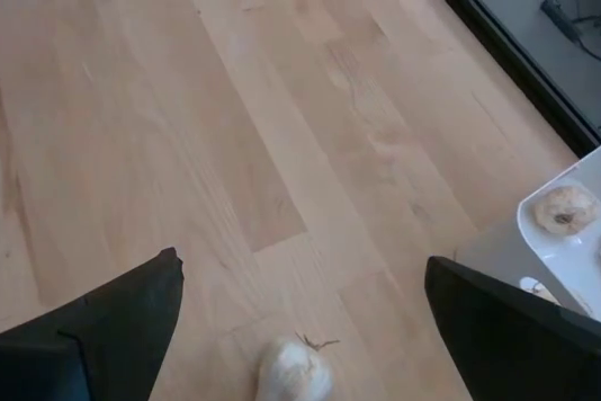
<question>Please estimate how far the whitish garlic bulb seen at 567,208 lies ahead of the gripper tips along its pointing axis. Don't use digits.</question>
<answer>seventeen centimetres</answer>
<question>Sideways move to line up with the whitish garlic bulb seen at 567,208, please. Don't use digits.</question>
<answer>twenty-two centimetres to the right</answer>
